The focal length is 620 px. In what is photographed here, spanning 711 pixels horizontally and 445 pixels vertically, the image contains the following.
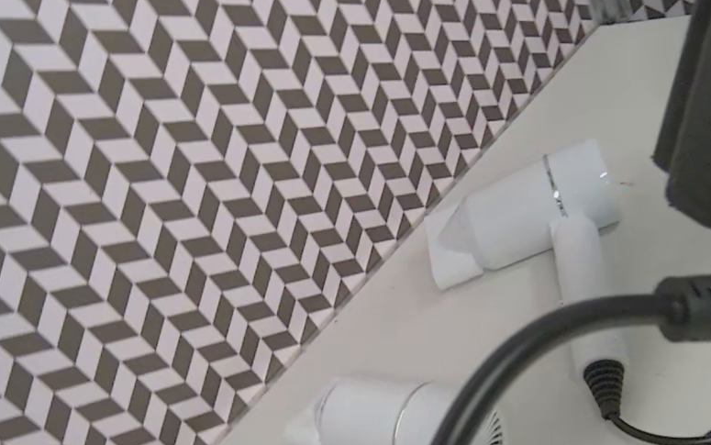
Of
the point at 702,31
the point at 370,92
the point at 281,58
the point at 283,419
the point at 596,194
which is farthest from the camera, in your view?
the point at 370,92

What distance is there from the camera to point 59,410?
507 mm

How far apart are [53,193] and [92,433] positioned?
19.4 centimetres

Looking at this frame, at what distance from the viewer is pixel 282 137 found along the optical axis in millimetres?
597

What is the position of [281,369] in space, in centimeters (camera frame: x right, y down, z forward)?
(-6.6, 12.8, 55.6)

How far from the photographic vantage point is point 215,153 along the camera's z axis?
0.562 metres

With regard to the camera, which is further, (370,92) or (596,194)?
(370,92)

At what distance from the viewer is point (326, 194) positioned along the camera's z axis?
24.85 inches

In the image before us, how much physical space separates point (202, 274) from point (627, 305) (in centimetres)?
50.2

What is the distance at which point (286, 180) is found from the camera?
0.605 meters

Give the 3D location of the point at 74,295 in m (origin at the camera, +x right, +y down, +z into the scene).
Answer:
(-0.228, 0.059, 0.506)

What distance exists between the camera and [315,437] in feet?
1.444

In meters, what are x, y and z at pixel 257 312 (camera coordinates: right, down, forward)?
(-0.094, 0.086, 0.601)

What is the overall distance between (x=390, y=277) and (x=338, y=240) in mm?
94

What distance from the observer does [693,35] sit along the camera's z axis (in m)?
0.151

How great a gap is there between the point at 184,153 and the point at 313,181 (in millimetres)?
132

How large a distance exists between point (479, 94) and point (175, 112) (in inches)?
14.26

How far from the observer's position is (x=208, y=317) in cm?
57.3

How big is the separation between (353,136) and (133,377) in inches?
12.04

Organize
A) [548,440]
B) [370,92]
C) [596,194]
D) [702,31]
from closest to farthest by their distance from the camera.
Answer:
[702,31] < [548,440] < [596,194] < [370,92]

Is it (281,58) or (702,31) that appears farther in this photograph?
(281,58)

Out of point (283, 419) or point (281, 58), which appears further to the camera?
point (281, 58)

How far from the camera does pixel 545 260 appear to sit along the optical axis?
479 millimetres
